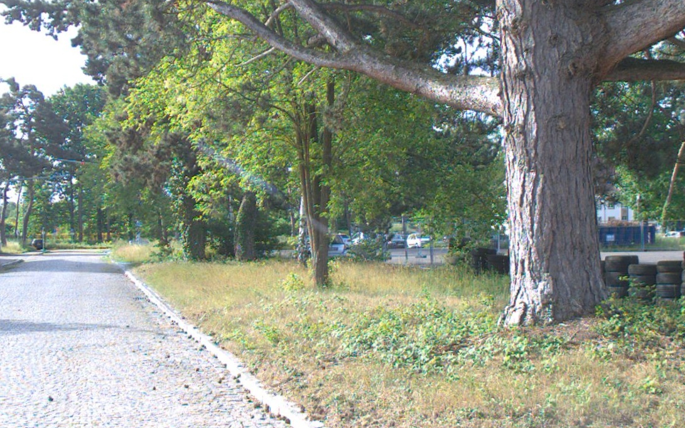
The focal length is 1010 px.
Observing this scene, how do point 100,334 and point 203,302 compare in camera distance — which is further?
point 203,302

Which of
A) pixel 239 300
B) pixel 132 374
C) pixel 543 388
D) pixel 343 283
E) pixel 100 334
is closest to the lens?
pixel 543 388

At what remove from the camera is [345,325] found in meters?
13.7

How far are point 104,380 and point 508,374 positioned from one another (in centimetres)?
474

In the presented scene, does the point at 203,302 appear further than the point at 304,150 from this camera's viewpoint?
No

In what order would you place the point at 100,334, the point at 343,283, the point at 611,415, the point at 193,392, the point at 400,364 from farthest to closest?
the point at 343,283 → the point at 100,334 → the point at 193,392 → the point at 400,364 → the point at 611,415

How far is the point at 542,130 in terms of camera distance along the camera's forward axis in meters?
10.5

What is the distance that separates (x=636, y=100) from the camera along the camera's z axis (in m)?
16.4

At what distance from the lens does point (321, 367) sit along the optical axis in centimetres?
1021

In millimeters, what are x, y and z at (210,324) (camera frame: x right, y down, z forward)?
(-2098, 1675, 16055)

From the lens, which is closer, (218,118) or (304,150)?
(218,118)

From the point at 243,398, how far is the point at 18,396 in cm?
221

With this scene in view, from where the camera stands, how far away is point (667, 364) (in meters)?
8.52

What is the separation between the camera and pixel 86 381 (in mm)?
10843

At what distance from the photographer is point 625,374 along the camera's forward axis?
8316 mm

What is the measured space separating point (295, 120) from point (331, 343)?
10391 mm

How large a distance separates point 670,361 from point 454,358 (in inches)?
73.5

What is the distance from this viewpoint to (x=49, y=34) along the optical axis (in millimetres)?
36289

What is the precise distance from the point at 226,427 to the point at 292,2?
8861mm

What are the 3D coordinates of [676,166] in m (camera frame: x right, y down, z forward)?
(5.53, -0.75, 17.02)

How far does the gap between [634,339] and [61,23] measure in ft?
100

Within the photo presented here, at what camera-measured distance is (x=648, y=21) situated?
1030cm

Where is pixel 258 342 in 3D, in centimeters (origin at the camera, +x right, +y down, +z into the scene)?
(-108, 160, 1309)
